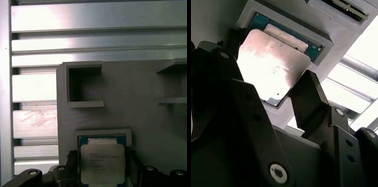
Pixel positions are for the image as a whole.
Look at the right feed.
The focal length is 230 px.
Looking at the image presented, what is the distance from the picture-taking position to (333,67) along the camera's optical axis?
16.7 cm

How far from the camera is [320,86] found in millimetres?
149

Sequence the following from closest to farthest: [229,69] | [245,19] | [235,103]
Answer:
[235,103]
[229,69]
[245,19]

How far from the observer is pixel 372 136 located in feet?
0.40

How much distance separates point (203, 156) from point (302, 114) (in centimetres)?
8.5

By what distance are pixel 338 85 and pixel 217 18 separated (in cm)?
10.4

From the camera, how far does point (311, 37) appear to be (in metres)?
0.14

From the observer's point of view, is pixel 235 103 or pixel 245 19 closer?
pixel 235 103

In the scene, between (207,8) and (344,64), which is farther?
(344,64)

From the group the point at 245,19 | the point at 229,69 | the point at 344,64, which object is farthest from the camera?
the point at 344,64

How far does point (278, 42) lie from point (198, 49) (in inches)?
1.93

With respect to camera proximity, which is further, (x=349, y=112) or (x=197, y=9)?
(x=349, y=112)

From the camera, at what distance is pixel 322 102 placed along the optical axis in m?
0.13

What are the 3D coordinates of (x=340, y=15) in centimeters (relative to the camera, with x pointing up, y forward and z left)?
(4.0, 12.1, -2.8)

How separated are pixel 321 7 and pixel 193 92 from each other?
7.6 cm

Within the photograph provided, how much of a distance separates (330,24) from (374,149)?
77 millimetres

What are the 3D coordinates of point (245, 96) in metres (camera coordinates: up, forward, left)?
(-0.001, 0.089, 0.015)

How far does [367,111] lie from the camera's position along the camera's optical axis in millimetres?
204

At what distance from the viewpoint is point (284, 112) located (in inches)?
7.21

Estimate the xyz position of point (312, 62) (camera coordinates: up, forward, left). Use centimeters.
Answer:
(2.1, 16.1, -1.8)

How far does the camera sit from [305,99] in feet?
0.48

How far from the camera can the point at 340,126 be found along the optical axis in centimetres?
11.7

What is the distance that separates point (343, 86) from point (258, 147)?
5.13 inches
